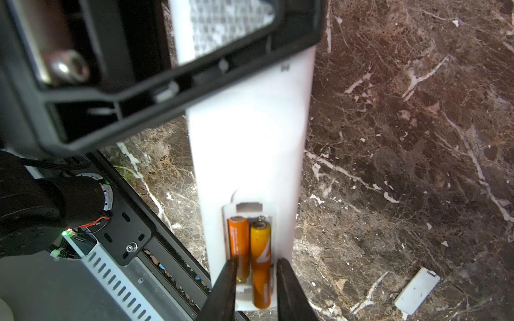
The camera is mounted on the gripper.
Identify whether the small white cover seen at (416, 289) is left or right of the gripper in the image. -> Right
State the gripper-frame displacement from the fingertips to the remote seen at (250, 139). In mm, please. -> Left by 0 mm / up by 64 mm / forward by 6 mm
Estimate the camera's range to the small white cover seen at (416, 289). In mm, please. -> About 226 mm
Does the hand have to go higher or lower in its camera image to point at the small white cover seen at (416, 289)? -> Down
